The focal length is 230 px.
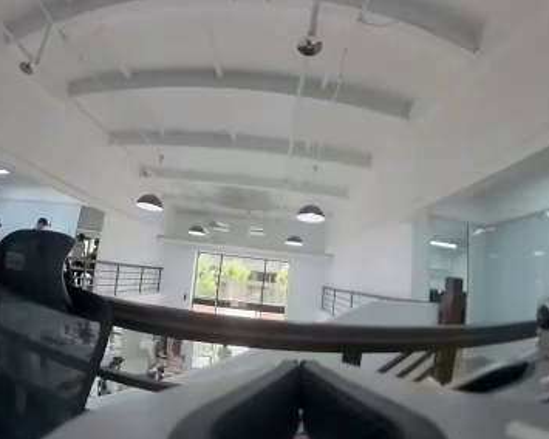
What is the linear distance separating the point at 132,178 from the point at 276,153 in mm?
3637

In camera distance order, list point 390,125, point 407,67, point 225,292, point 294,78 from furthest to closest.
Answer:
point 225,292
point 390,125
point 294,78
point 407,67

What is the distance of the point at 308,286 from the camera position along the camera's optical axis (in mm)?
5833

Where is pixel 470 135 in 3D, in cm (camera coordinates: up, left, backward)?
(100.0, -214.0, -204.5)

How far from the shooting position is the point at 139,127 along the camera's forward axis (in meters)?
4.287

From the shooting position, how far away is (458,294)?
1896mm

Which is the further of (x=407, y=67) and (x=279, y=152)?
(x=279, y=152)

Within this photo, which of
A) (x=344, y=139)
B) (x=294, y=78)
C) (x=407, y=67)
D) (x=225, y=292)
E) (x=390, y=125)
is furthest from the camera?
(x=225, y=292)

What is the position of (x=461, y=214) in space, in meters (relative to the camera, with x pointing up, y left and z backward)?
(0.159, -3.069, -3.188)

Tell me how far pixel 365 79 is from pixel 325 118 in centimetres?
96.4

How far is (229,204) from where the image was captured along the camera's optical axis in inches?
242.07

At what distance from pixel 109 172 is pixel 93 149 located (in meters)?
0.653

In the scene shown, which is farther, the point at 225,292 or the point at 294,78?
the point at 225,292

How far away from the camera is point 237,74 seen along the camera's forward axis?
3.058 m

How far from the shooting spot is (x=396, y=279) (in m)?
3.381

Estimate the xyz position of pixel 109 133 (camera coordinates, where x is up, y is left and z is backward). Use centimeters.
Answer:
(187.1, 349.2, -435.9)

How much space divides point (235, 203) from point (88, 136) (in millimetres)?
3674

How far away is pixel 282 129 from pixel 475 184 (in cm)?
316.5

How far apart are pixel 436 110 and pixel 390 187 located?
1.519 metres

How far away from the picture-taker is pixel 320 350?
55.8 cm

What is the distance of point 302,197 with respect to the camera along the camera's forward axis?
5.995m

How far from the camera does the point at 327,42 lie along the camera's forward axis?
235.2 centimetres
